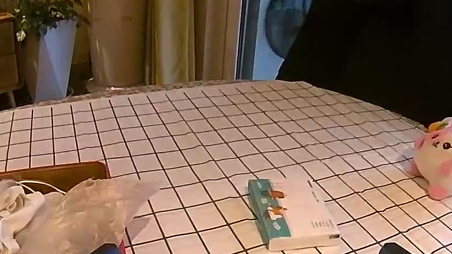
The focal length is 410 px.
The Euclidean distance from the flat white-and-teal tissue pack @ (292, 215) to the checked cloth @ (200, 136) measures 9.9 inches.
The flat white-and-teal tissue pack @ (292, 215) is approximately 3.4 inches in width.
From the lens, the small white-and-pink plush toy @ (444, 157) is about 20.7 inches away.
The estimated depth of the flat white-and-teal tissue pack @ (292, 215) from the camera is 18.0 inches.
Measured from the camera, the checked cloth @ (200, 136) is 25.7 inches away.
